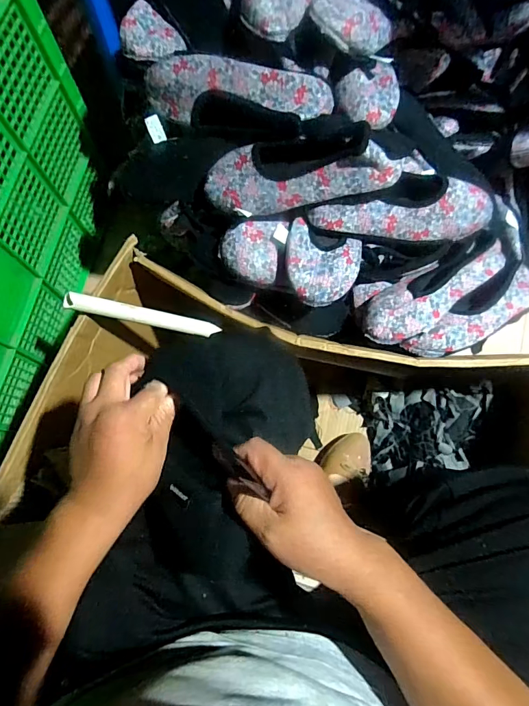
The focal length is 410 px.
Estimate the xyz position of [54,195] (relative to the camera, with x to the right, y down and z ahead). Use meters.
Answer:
(-0.393, -0.296, 0.773)

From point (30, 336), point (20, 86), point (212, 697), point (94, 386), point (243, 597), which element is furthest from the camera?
point (30, 336)

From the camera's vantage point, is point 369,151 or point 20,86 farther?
point 20,86

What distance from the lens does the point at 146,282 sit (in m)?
0.744

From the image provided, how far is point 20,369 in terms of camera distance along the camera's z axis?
0.770m

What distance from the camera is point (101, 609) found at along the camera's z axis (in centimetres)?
37.6

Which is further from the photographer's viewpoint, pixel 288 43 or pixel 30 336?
pixel 30 336

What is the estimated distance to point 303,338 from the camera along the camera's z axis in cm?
61.3

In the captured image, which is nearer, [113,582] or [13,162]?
[113,582]

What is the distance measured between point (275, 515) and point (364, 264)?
0.410m

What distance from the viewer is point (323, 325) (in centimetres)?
65.3

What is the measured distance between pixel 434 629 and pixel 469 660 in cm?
3.4

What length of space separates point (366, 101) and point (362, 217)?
0.565 feet

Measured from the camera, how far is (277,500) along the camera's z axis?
30.6cm

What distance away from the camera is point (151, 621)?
0.370 metres

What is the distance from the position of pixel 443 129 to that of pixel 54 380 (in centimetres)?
71.6

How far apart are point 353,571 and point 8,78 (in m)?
0.794

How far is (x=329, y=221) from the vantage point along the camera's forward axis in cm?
57.4

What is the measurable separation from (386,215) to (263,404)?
33.9 cm

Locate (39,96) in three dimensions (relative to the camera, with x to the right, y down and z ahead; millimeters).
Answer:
(-376, -428, 689)

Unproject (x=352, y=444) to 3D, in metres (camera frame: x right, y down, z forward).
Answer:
(0.165, 0.172, 0.775)

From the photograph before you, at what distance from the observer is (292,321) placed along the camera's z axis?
658 mm

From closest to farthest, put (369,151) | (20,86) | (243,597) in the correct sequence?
(243,597) → (369,151) → (20,86)
